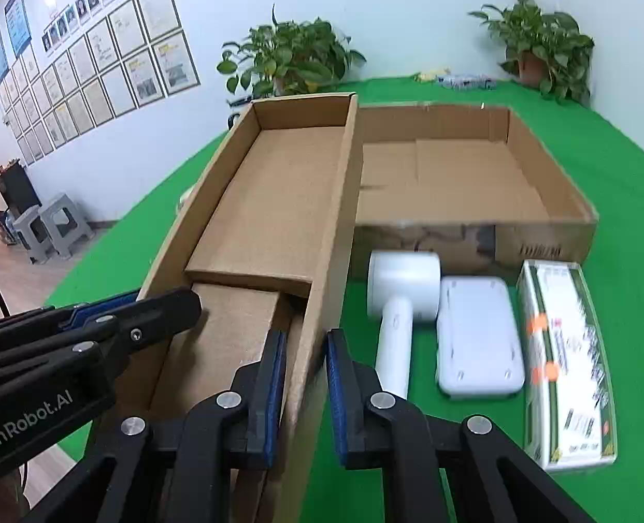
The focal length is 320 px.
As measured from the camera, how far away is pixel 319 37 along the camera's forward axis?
0.974 meters

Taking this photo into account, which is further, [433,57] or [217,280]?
[433,57]

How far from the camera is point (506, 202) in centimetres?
35.7

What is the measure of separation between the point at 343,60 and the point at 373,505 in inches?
51.50

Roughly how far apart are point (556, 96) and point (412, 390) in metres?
1.052

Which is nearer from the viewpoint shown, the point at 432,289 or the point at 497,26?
the point at 432,289

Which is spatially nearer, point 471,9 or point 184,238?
point 184,238

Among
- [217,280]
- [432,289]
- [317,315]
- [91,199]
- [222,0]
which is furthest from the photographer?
[91,199]

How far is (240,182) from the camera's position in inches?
7.21

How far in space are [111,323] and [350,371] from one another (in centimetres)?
7.9

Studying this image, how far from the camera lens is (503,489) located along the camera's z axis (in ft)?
0.147

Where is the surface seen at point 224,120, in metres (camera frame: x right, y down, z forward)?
(-0.496, -0.721, 1.468)

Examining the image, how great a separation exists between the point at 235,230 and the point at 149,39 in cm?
177.9

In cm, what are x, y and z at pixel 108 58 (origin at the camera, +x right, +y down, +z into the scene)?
(-126.8, -122.3, 129.6)

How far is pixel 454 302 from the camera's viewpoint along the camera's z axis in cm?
24.6

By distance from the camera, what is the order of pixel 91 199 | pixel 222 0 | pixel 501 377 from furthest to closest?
pixel 91 199, pixel 222 0, pixel 501 377

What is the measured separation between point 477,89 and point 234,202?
1.031 metres

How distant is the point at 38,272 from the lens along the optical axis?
7.067 ft

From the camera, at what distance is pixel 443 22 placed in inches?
36.15

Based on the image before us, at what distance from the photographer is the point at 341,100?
19.3cm

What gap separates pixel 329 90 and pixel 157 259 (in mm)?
1175

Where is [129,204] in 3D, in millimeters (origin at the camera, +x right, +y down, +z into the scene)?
(-1459, -433, 2087)

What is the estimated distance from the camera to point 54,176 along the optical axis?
2.149m
